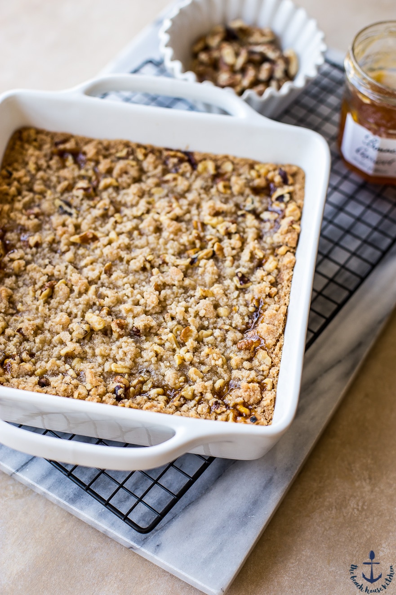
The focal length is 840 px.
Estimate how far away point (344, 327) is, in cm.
58.9
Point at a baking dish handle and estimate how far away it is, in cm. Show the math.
Position in the image: (170, 90)
Edges: (68, 90), (266, 119)
Apparent span = √((266 - 68)² + (119 - 90)²) = 200 px
Physical span ≈ 14.0 cm
Distance = focal length × physical span / apparent span = 840 × 14.0 / 200 = 58.8 cm
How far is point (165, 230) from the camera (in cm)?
57.3
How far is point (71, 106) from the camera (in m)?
0.59
